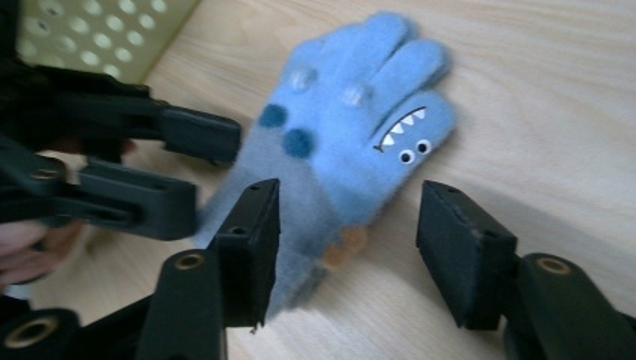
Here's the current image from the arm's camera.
the spot at pixel (494, 278) depth value	7.1cm.
the spot at pixel (234, 110)-the spot at pixel (281, 260) closer to camera	The spot at pixel (281, 260).
more remote of the spot at pixel (401, 144) and the spot at pixel (479, 320)	The spot at pixel (401, 144).
3D distance between the spot at pixel (296, 194) and the spot at pixel (234, 110)	9.0cm.
the spot at pixel (609, 182) camera depth	10.2cm.
the spot at pixel (296, 194) distance from viewpoint	13.4cm.
real distance the spot at pixel (609, 182) to the spot at pixel (479, 320)	6.8cm.
